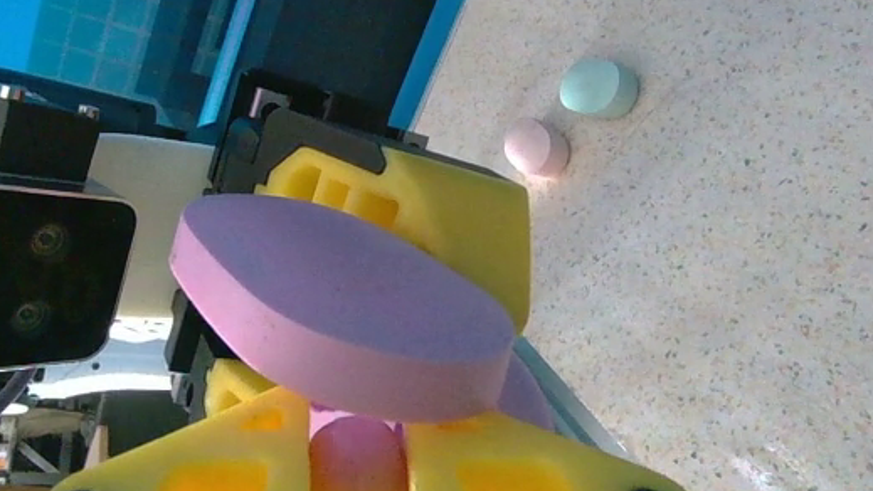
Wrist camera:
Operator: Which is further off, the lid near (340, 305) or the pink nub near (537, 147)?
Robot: The more distant is the pink nub.
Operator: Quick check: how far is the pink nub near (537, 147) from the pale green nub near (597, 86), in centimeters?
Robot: The distance is about 6.9 centimeters.
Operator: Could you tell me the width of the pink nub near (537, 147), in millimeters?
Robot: Something like 55 millimeters.
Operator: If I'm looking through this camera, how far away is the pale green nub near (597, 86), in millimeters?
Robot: About 471 millimeters from the camera.
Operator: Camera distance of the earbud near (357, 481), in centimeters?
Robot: It's about 8.2 centimeters away.
